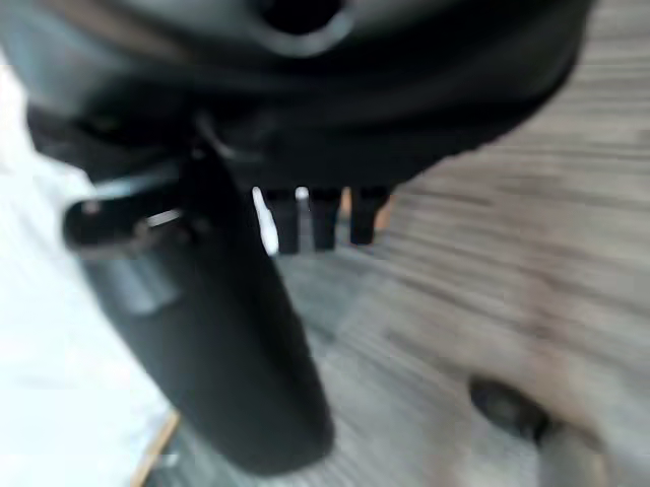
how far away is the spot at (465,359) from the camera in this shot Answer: about 589 mm
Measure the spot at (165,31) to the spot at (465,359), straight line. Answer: about 664 mm
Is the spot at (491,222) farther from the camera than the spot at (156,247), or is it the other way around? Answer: the spot at (491,222)
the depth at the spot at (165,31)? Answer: about 44 mm
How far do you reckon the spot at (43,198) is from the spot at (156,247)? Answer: about 326 mm
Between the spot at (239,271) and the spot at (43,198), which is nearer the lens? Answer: the spot at (239,271)
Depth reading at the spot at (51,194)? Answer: about 285 mm
